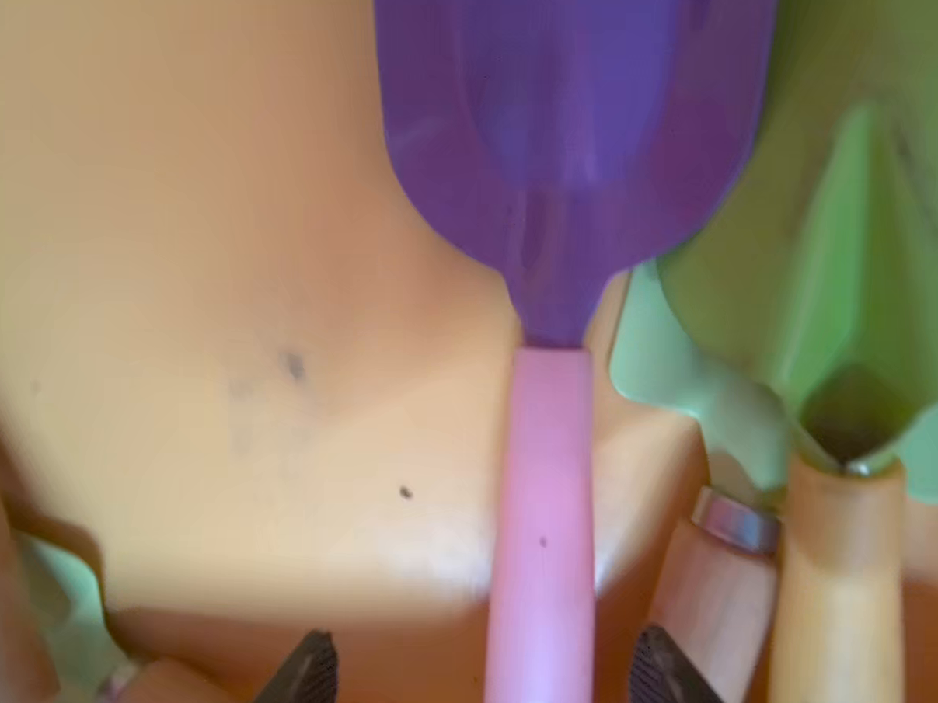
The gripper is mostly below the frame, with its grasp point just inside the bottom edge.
teleop check: sideways distance from claw to the yellow handle at pixel 836,700? Answer in cm. Use signs: + is right. Answer: 6.6
Along the tool's up/down axis, how far is the yellow handle at pixel 836,700 from the gripper's pointing line? Answer in cm. Count up as positive. Answer: -1.0
